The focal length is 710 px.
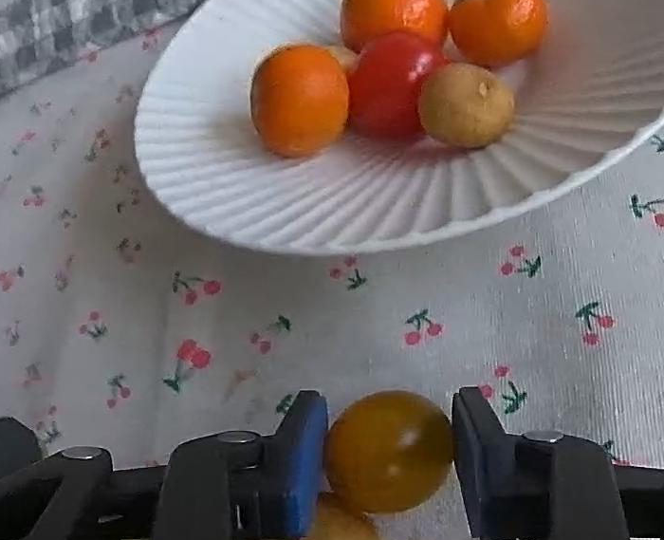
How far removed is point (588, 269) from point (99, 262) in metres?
0.187

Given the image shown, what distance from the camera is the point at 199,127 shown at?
0.253 m

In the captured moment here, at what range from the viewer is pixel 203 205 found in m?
0.212

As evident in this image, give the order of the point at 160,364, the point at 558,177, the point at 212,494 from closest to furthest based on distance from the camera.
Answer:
the point at 212,494, the point at 558,177, the point at 160,364

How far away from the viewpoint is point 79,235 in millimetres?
293

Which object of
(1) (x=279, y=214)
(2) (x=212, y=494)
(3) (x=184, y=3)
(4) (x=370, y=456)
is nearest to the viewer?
(2) (x=212, y=494)

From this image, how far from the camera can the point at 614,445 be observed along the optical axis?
0.156 meters

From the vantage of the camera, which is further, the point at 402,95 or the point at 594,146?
the point at 402,95

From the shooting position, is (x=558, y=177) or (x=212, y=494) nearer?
(x=212, y=494)

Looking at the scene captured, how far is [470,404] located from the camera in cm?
12.1

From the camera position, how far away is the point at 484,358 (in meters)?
0.187

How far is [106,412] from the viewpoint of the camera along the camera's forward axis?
0.227m

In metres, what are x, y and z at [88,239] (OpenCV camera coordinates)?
(-0.103, -0.012, 0.288)

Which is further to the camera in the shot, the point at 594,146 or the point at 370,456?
the point at 594,146

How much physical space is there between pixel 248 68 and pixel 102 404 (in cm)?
14.2

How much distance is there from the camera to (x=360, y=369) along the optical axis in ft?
0.659

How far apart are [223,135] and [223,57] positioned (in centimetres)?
4.8

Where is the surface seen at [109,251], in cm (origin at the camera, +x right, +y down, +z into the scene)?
(-9.0, -0.7, 27.7)

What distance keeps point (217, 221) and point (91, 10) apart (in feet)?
0.829

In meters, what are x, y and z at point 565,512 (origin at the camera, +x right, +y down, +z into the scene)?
(0.026, 0.028, 0.075)

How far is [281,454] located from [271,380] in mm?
106

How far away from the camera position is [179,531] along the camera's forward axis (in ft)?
0.242

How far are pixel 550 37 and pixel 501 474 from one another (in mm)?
191
